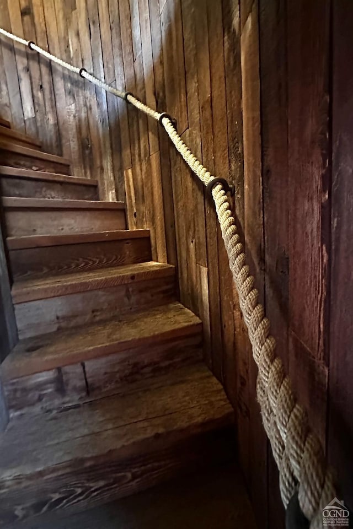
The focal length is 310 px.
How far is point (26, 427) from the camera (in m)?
1.040
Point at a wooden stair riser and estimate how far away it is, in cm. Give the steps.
Position in the image: (100, 376)
Endpoints: (7, 401), (201, 346)
Span in pixels = √((201 - 7)² + (401 - 346)²) = 202 px
True span ≈ 73.7 cm
Depth = focal length × true span / span in pixels = 310 × 73.7 / 202 = 113.1 cm
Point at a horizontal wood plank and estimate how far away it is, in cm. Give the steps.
Position in the image: (89, 281)
Endpoints: (11, 293), (174, 266)
Span in pixels = √((174 - 11)² + (293 - 266)²) = 165 px
True span ≈ 70.3 cm
Depth = focal length × true span / span in pixels = 310 × 70.3 / 165 = 132.1 cm
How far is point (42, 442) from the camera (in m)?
0.980
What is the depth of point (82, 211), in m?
1.700
